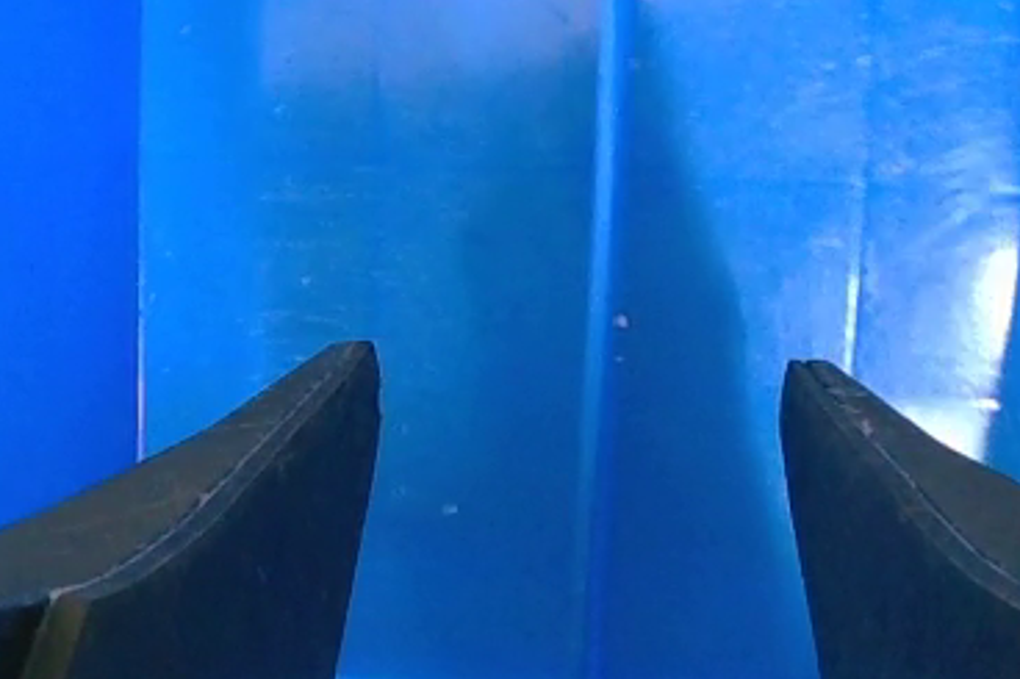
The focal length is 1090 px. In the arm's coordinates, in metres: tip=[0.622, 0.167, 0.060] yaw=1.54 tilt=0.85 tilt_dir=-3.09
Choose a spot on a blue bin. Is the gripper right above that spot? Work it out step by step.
Blue bin: pixel (630, 1)
Going straight down, the gripper lands at: (593, 357)
Offset right in the image ≈ 0.005 m
Offset up in the image ≈ 0.057 m
Image right, in the arm's axes = (cos(yaw), sin(yaw)) = (cos(1.54), sin(1.54)) = (0.031, 1.000)
Image up, in the arm's axes = (-sin(yaw), cos(yaw)) = (-1.000, 0.031)
Move = offset right × image right + offset up × image up = 0.005 × (0.031, 1.000) + 0.057 × (-1.000, 0.031) = (-0.057, 0.007) m
Goal = tip + move = (0.622, 0.167) + (-0.057, 0.007) = (0.565, 0.174) m
Length of the move = √((-0.057)² + 0.007²) = 0.057 m
Lined up (within 0.02 m)? 0.057 ≥ 0.02, so no
